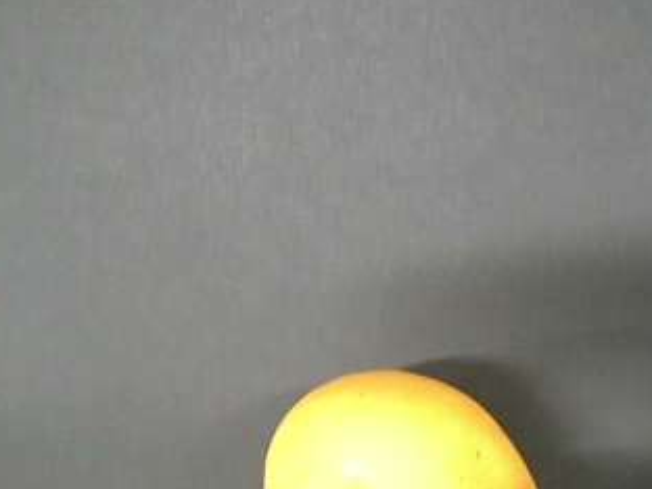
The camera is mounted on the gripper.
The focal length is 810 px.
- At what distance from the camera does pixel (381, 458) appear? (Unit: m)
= 0.138
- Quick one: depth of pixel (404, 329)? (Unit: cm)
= 18.7
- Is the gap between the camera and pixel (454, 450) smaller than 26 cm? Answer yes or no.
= yes
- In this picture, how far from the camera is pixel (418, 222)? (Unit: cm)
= 18.5
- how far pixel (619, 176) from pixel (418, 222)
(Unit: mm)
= 46
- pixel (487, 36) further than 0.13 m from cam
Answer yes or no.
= yes
